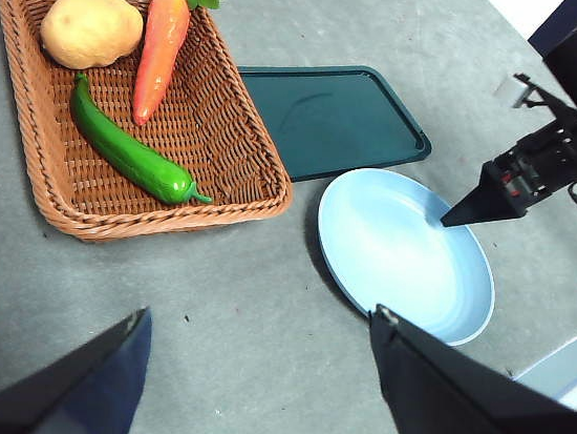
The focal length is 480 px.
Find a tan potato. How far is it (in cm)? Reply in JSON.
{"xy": [91, 29], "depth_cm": 40.7}
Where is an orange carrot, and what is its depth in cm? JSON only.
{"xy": [161, 50], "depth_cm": 43.5}
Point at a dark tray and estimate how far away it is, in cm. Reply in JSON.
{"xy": [334, 119], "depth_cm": 56.4}
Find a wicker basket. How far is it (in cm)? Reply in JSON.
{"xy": [252, 149], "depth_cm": 41.5}
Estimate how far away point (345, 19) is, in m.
0.708
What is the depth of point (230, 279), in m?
0.394
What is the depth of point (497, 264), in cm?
54.3
